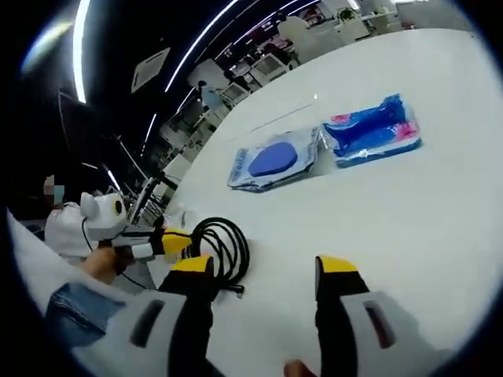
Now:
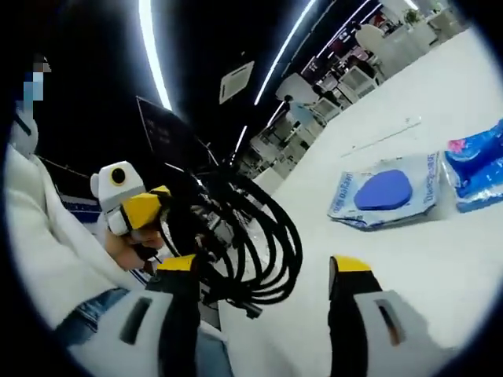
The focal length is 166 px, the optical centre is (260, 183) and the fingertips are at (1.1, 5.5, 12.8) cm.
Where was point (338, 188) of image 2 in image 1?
[235, 162]
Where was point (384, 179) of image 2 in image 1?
[274, 150]
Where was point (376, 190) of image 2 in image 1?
[267, 159]
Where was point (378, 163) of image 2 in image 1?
[272, 137]
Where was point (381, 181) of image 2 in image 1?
[271, 151]
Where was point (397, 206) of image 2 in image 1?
[284, 169]
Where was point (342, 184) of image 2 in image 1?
[238, 159]
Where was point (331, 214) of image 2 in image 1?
[230, 183]
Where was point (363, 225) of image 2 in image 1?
[256, 188]
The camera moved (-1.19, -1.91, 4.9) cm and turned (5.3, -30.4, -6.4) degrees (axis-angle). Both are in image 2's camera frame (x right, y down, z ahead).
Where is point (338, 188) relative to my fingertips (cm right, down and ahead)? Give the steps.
Same point in image 1: (235, 162)
Lens distortion: too large to triangulate
Estimated depth: about 30.0 cm
Right of the camera: about 15.3 cm
Down from the camera: about 1.1 cm
Offset = (right, down, depth) - fingertips = (15.3, 1.1, 30.0) - (1.1, 5.5, 12.8) = (14.2, -4.4, 17.2) cm
Would the fingertips close on that exact spot? no
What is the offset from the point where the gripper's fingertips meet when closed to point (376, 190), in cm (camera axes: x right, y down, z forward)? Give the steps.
Same point in image 1: (267, 159)
Lens distortion: too large to triangulate
Estimated depth: about 21.4 cm
Right of the camera: about 18.3 cm
Down from the camera: about 1.2 cm
Offset = (right, down, depth) - fingertips = (18.3, 1.2, 21.4) - (1.1, 5.5, 12.8) = (17.2, -4.3, 8.6) cm
Would the fingertips close on that exact spot? no
